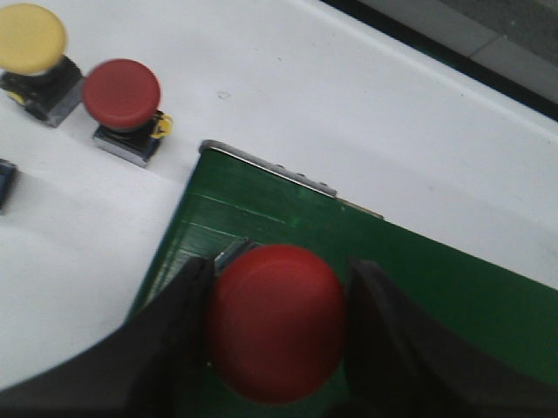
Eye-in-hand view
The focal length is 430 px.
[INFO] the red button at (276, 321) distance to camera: 104 mm.
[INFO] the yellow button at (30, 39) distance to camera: 212 mm.
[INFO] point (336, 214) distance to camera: 240 mm.
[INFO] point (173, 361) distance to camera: 79 mm.
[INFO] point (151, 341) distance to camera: 75 mm.
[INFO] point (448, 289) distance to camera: 249 mm.
